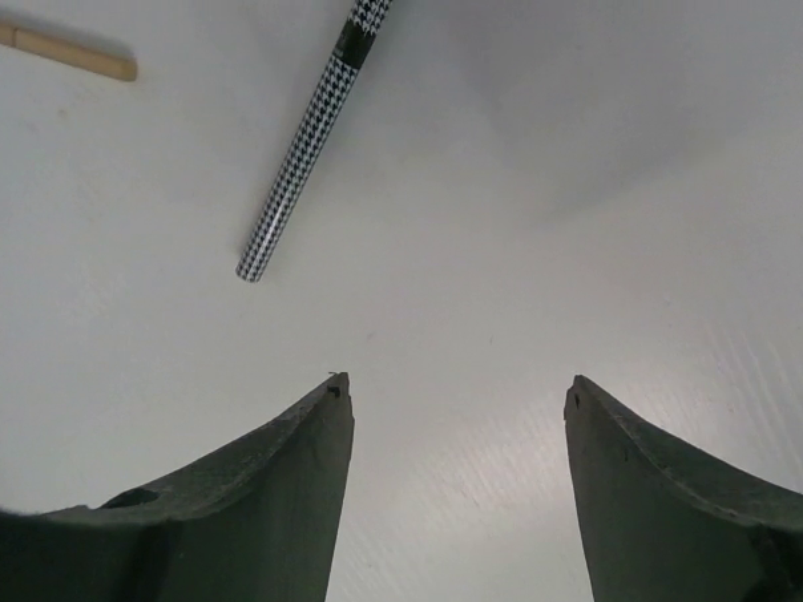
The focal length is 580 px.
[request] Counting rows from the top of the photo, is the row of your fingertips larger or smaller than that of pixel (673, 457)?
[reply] smaller
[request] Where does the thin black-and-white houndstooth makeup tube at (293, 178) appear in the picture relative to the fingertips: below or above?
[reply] above
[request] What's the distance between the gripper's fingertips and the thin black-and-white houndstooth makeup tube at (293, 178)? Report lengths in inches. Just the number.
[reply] 3.8
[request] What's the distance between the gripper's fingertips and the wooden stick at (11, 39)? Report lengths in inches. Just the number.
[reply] 7.7
